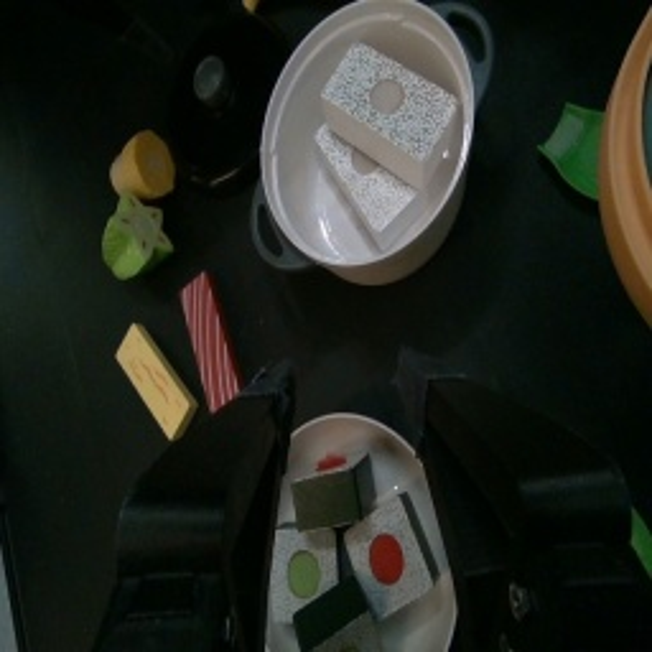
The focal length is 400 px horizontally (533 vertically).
For pixel column 541, row 248 versus pixel column 110, row 566, the deeper object is pixel column 110, row 566.
The range from the camera to pixel column 100, row 189 is 0.44 m.
The estimated depth of pixel column 166, row 271 from the camera is 0.39 m.
Taking depth into account, pixel column 306, row 454 and pixel column 166, row 271 are 0.21 m apart.
The camera depth at pixel column 474, row 235 is 0.29 m.
In camera coordinates, pixel column 306, row 454 has a depth of 0.28 m.
In camera coordinates, pixel column 77, row 90 has a depth of 0.49 m.
The Euclidean distance from pixel column 77, row 90 to pixel column 110, row 566 measures 0.42 m.
